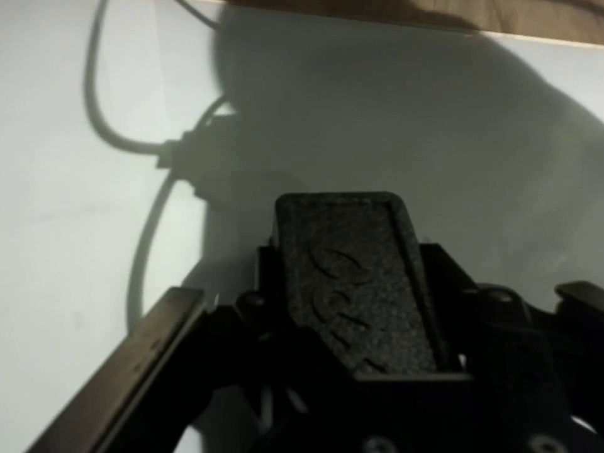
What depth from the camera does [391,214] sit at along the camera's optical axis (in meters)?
0.167

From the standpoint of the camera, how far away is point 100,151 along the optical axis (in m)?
0.225

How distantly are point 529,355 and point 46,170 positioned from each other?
0.688 ft

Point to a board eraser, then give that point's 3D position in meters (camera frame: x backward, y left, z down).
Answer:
[363, 290], at (-0.145, -0.019, 0.020)

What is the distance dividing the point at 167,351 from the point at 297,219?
0.076m

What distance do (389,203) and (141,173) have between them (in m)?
0.121

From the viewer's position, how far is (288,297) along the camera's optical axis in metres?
0.139

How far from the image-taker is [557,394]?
8.6cm

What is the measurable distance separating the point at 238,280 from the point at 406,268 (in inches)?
2.71

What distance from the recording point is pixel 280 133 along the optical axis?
253mm

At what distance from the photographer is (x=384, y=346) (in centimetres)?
13.2

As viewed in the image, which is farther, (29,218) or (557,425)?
(29,218)

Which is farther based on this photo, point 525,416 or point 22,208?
point 22,208

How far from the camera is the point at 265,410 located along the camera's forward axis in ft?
0.359

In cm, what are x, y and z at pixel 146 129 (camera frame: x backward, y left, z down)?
(-24.1, 8.3, -5.2)

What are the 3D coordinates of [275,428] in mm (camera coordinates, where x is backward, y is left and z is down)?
(-83, 5, 36)

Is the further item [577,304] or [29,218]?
[29,218]

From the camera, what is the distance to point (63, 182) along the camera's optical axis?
208 millimetres
